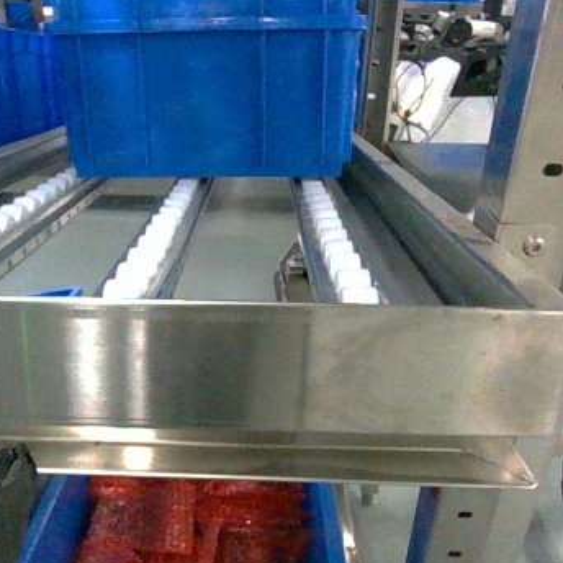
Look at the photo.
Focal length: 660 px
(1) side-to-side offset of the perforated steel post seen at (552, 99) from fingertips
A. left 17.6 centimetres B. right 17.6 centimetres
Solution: B
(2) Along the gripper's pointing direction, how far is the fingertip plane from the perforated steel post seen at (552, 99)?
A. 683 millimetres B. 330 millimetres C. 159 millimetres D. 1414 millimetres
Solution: B
